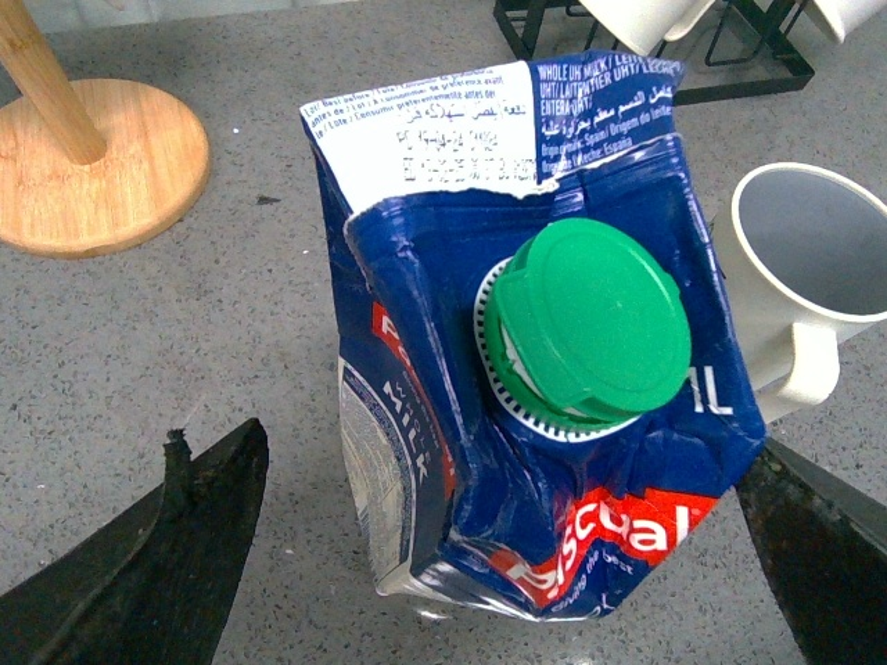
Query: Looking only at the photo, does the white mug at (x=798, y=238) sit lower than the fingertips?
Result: no
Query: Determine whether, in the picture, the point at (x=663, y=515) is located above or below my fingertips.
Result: below
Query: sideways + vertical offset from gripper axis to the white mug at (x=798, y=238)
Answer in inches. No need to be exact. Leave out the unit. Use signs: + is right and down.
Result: (7, 1)
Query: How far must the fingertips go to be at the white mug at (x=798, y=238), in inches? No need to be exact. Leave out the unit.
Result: 10
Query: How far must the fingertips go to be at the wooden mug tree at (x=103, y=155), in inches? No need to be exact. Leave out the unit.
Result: 13
